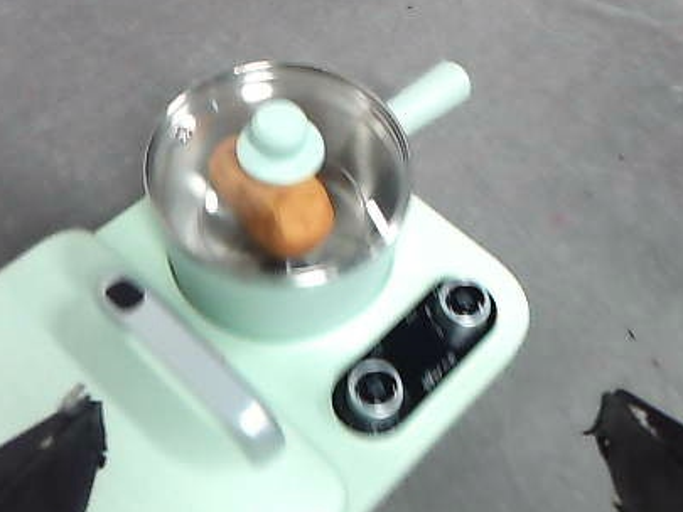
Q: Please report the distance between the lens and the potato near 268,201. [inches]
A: I'd estimate 17.4 inches.
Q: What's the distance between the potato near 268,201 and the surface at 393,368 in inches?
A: Approximately 5.0 inches.
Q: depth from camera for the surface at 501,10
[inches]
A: That's 28.6 inches.
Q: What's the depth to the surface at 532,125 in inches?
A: Around 26.0 inches.
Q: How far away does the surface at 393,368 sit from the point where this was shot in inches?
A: I'd estimate 18.4 inches.
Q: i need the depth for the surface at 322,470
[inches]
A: 16.6 inches or so.
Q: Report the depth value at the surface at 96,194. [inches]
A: 23.8 inches, roughly.
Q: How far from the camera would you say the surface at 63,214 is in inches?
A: About 23.4 inches from the camera.
